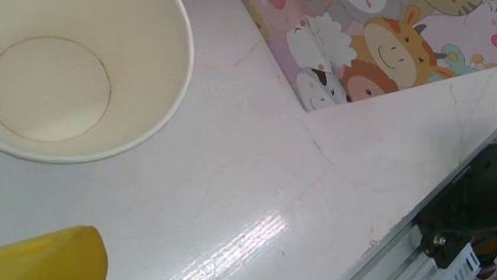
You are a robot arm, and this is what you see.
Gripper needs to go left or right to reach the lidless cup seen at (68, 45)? left
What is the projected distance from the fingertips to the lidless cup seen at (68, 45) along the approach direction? 6.1 inches
